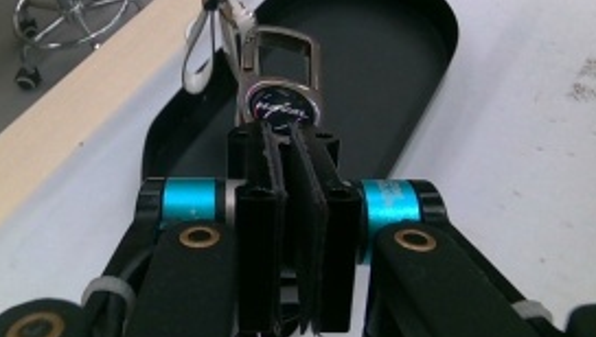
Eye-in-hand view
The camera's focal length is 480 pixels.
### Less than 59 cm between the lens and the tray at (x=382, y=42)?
Yes.

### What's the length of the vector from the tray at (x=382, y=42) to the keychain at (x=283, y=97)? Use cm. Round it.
Estimated: 28 cm.

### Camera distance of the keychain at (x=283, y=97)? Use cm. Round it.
About 14 cm.

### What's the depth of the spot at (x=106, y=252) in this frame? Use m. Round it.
I'd estimate 0.30 m.

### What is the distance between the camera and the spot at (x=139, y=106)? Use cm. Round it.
Looks like 36 cm.

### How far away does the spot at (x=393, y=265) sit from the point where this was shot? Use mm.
Its depth is about 71 mm.

